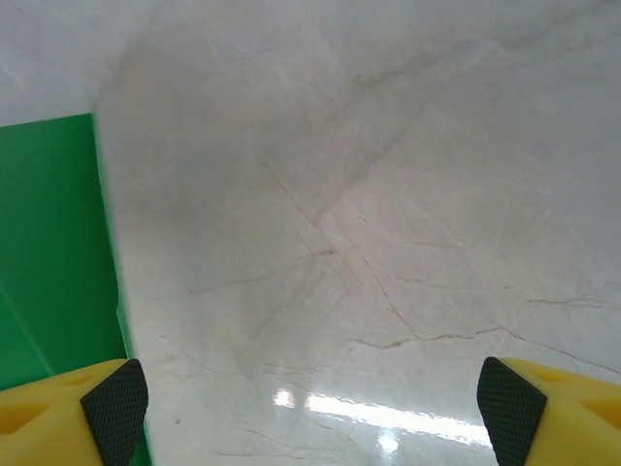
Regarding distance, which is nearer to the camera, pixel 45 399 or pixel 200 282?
pixel 45 399

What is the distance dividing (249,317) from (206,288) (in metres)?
0.034

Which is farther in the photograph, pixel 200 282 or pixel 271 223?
pixel 200 282

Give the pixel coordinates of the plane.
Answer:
[53,252]

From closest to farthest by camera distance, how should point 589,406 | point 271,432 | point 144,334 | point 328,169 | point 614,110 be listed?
1. point 589,406
2. point 614,110
3. point 328,169
4. point 271,432
5. point 144,334

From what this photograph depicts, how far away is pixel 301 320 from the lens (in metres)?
0.202

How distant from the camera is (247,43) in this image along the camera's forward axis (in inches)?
8.20

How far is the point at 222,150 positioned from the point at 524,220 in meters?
0.157

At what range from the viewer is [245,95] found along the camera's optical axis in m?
0.210

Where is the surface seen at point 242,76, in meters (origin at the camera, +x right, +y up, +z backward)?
(-0.035, 0.088, -0.211)

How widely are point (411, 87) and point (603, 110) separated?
0.073 metres

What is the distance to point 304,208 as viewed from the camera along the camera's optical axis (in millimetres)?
198

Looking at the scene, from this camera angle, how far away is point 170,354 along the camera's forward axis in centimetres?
24.5

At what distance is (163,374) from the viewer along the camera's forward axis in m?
0.248

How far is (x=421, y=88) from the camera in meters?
0.169

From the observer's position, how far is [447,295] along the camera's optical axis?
0.553 feet

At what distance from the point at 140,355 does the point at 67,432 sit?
209 mm

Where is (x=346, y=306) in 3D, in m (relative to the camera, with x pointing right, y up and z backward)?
(0.020, -0.036, -0.190)
